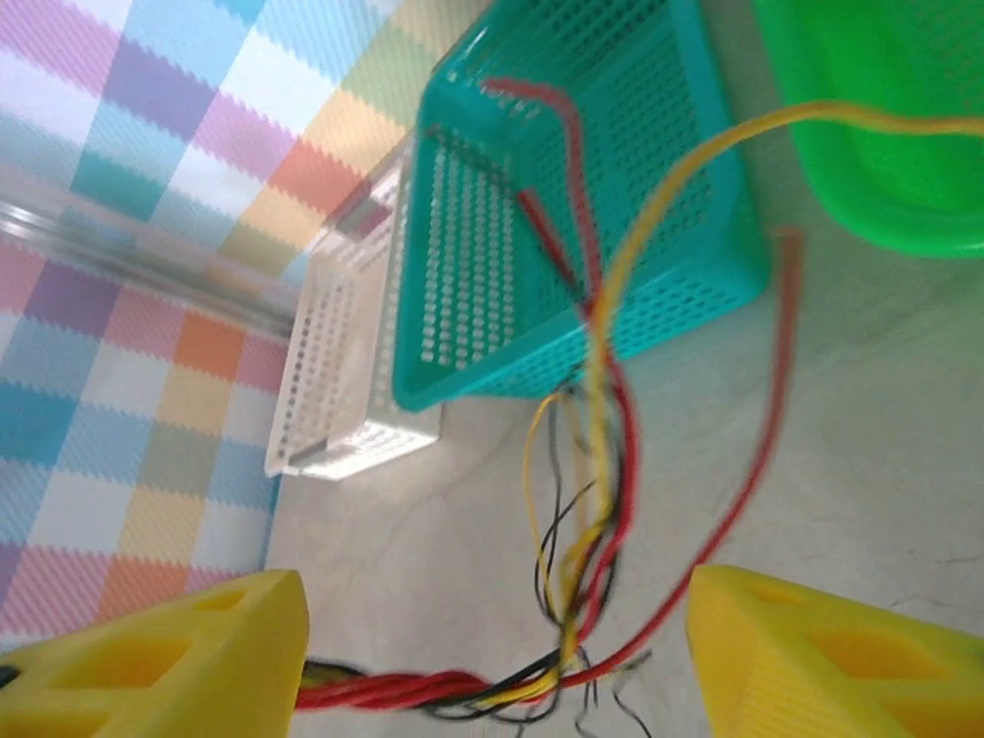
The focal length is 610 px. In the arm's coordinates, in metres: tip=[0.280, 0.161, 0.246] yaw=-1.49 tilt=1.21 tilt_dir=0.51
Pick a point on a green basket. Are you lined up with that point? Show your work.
Green basket: pixel (907, 57)
Spot straight below the gripper: (967, 684)
Gap right in the picture ≈ 0.084 m, after correcting for the viewing angle (in raw pixels, the point is left of the landing spot)
Gap up in the picture ≈ 0.283 m
Picture right, in the arm's axes = (cos(yaw), sin(yaw)) = (cos(-1.49), sin(-1.49)) = (0.081, -0.997)
Picture up, in the arm's axes = (-sin(yaw), cos(yaw)) = (0.997, 0.081)
Move = gap right × picture right + gap up × picture up = 0.084 × (0.081, -0.997) + 0.283 × (0.997, 0.081) = (0.289, -0.061) m
New position = tip + move = (0.280, 0.161) + (0.289, -0.061) = (0.569, 0.100) m
Distance to move = √(0.289² + (-0.061)²) = 0.295 m
Lined up (within 0.02 m)? 0.295 ≥ 0.02, so no
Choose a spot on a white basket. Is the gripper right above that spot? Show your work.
White basket: pixel (360, 422)
Spot straight below the gripper: (967, 684)
Gap right in the picture ≈ -0.325 m
Gap up in the picture ≈ 0.208 m
Picture right, in the arm's axes = (cos(yaw), sin(yaw)) = (cos(-1.49), sin(-1.49)) = (0.081, -0.997)
Picture up, in the arm's axes = (-sin(yaw), cos(yaw)) = (0.997, 0.081)
Move = gap right × picture right + gap up × picture up = -0.325 × (0.081, -0.997) + 0.208 × (0.997, 0.081) = (0.181, 0.341) m
New position = tip + move = (0.280, 0.161) + (0.181, 0.341) = (0.461, 0.502) m
Distance to move = √(0.181² + 0.341²) = 0.386 m
Lined up (within 0.02 m)? 0.386 ≥ 0.02, so no
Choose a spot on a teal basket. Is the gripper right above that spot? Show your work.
Teal basket: pixel (489, 323)
Spot straight below the gripper: (967, 684)
Gap right in the picture ≈ -0.213 m
Gap up in the picture ≈ 0.265 m
Picture right, in the arm's axes = (cos(yaw), sin(yaw)) = (cos(-1.49), sin(-1.49)) = (0.081, -0.997)
Picture up, in the arm's axes = (-sin(yaw), cos(yaw)) = (0.997, 0.081)
Move = gap right × picture right + gap up × picture up = -0.213 × (0.081, -0.997) + 0.265 × (0.997, 0.081) = (0.247, 0.234) m
New position = tip + move = (0.280, 0.161) + (0.247, 0.234) = (0.527, 0.395) m
Distance to move = √(0.247² + 0.234²) = 0.340 m
Lined up (within 0.02 m)? 0.340 ≥ 0.02, so no
